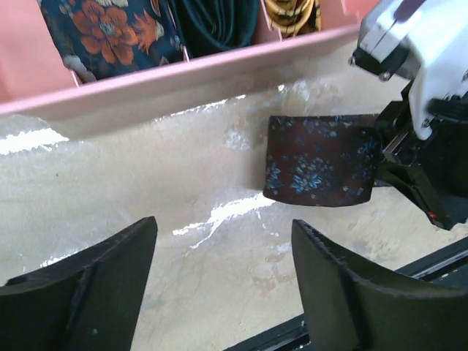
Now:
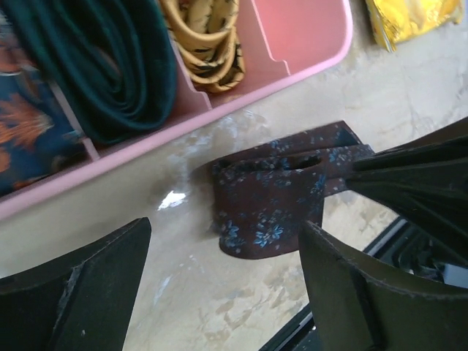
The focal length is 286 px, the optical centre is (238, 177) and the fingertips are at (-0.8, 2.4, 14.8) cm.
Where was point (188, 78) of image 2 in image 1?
[267, 20]
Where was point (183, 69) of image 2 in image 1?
[265, 11]
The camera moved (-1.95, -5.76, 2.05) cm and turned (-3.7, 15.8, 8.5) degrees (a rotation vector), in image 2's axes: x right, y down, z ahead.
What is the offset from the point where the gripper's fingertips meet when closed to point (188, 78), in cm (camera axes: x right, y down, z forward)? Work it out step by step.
Same point in image 1: (267, 20)
Lens distortion: small
With the camera's turn undone = (267, 20) rotated by (3.7, -15.8, -8.5) degrees = (161, -6)
Parallax in y = -6 - 78 = -84 px
Pixels from centre = -6 - 177 = -183 px
Depth = (focal length · move down - pixels from centre · move ahead) / parallax = (286 · (-5.76) - (-183) · 2.05) / (-84) = (-1647.36 - (-375.15)) / (-84) = -1272.21 / (-84) = 15.1 cm
Right of the camera = (x - centre x) · depth / focal length = (188 - 238) · 15.1 / 286 = -2.6 cm
Down from the camera = (y - centre y) · depth / focal length = (78 - 177) · 15.1 / 286 = -5.2 cm
From the fingertips = (right, down, depth) - fingertips = (-2.6, -5.2, 15.1) - (-0.8, 2.4, 14.8) = (-1.8, -7.6, 0.3) cm
Between the fingers? no
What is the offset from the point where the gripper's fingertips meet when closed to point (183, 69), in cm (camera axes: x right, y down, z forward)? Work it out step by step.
Same point in image 1: (265, 11)
Lens distortion: small
With the camera's turn undone = (265, 11) rotated by (3.7, -15.8, -8.5) degrees = (157, -16)
Parallax in y = -16 - 69 = -85 px
Pixels from centre = -16 - 177 = -193 px
Depth = (focal length · move down - pixels from centre · move ahead) / parallax = (286 · (-5.76) - (-193) · 2.05) / (-85) = (-1647.36 - (-395.65)) / (-85) = -1251.71 / (-85) = 14.7 cm
Right of the camera = (x - centre x) · depth / focal length = (183 - 238) · 14.7 / 286 = -2.8 cm
Down from the camera = (y - centre y) · depth / focal length = (69 - 177) · 14.7 / 286 = -5.6 cm
From the fingertips = (right, down, depth) - fingertips = (-2.8, -5.6, 14.7) - (-0.8, 2.4, 14.8) = (-2.0, -8.0, -0.1) cm
Between the fingers? no
